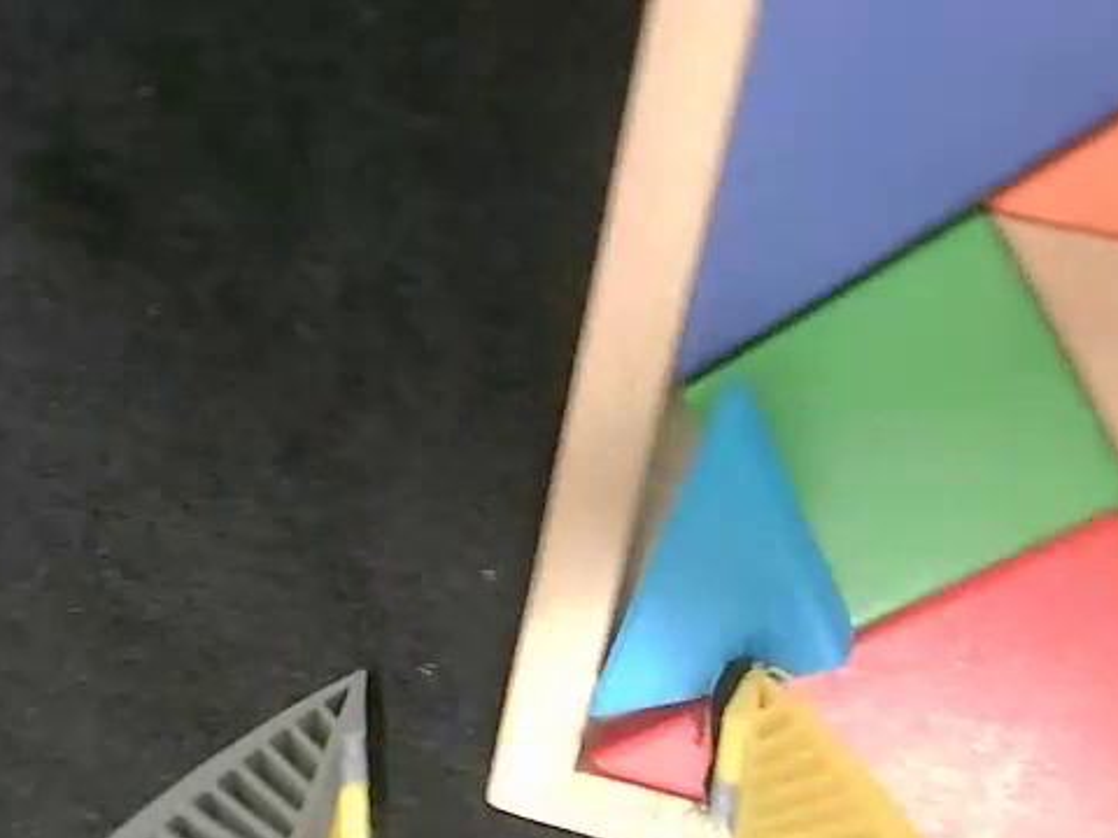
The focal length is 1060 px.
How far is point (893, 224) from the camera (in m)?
0.115
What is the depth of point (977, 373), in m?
0.117
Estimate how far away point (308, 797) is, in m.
0.105
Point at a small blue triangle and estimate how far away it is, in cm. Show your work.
Location: (727, 571)
Edge pixels: (653, 543), (852, 622)
Span in the image = sqrt((852 - 653)**2 + (622 - 543)**2) = 214 px
Real span ~ 2.5 cm
Depth = focal length * real span / span in the image = 1060 * 2.5 / 214 = 12.4 cm
